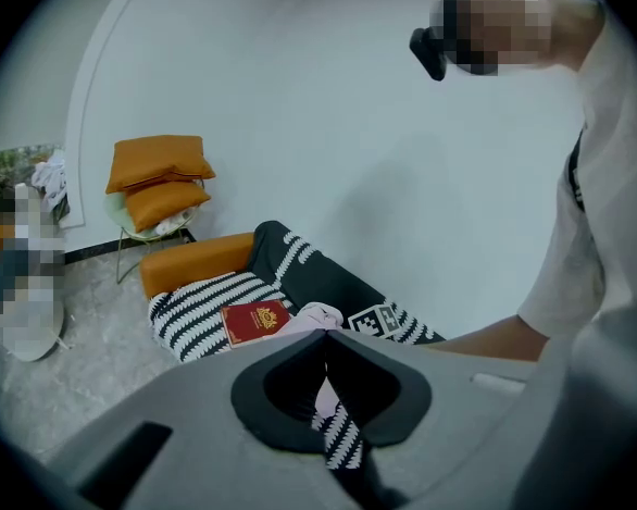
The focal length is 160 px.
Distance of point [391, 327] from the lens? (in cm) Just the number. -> 28.6
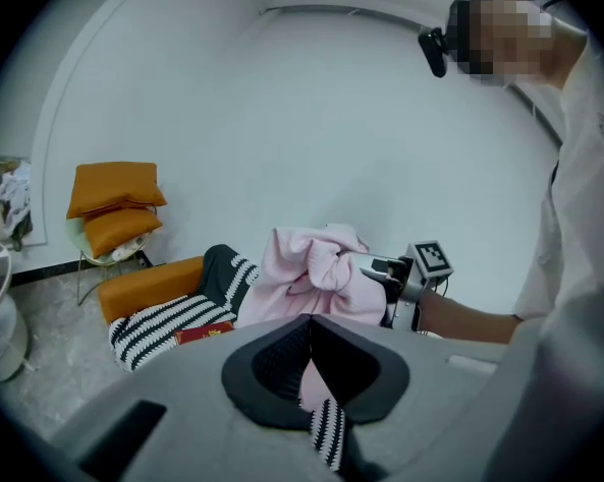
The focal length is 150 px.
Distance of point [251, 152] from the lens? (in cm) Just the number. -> 78.8
